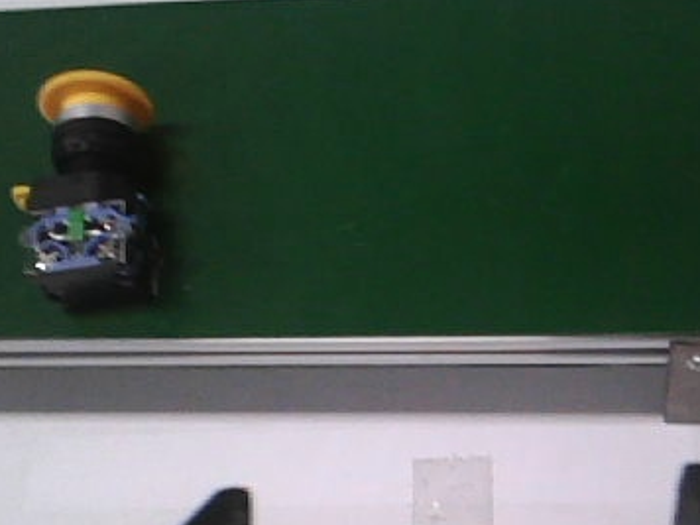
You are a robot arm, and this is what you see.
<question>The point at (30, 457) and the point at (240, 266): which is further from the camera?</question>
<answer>point at (30, 457)</answer>
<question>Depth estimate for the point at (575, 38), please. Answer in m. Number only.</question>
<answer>0.358</answer>
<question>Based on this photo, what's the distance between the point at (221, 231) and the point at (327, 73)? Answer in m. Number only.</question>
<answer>0.075</answer>
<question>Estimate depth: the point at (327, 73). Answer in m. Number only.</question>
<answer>0.376</answer>
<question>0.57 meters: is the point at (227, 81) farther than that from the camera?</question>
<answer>no</answer>
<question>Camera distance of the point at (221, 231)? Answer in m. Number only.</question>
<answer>0.353</answer>
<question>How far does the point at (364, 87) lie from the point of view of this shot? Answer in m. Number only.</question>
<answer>0.369</answer>
